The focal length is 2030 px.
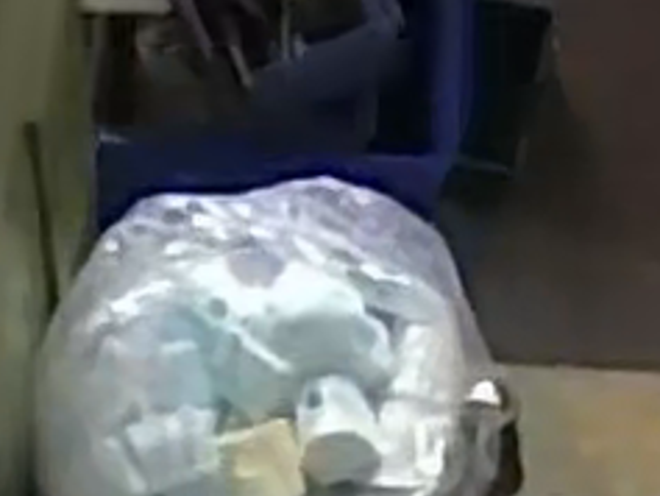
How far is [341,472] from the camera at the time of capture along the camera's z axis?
0.56 meters

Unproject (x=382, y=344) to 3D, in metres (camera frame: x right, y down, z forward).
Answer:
(0.015, 0.027, 0.572)

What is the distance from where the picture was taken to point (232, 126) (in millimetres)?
1495

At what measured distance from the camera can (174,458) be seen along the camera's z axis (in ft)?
1.79

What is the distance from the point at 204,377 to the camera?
0.58 metres

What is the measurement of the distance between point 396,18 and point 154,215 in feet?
3.31

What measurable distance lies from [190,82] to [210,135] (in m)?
0.04

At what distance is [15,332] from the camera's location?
595 mm

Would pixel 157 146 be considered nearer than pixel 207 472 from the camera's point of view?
No

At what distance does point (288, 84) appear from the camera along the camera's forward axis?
1.49 m

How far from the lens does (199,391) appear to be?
575 millimetres

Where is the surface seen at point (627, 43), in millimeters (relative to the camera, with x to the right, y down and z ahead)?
(283, -195, 1932)

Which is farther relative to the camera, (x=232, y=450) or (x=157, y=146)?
(x=157, y=146)

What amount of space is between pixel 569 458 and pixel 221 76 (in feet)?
3.02

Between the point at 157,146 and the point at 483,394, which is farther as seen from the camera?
the point at 157,146

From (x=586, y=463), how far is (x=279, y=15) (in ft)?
3.29

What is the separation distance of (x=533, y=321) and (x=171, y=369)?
1199 millimetres

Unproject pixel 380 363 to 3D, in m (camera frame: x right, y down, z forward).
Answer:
(0.014, 0.033, 0.573)

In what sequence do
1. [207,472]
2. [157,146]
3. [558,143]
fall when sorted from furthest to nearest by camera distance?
1. [558,143]
2. [157,146]
3. [207,472]

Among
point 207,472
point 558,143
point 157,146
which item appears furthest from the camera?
point 558,143

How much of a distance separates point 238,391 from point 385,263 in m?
0.06

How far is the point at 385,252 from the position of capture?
0.55 meters

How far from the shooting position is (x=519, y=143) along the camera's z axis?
6.363 feet
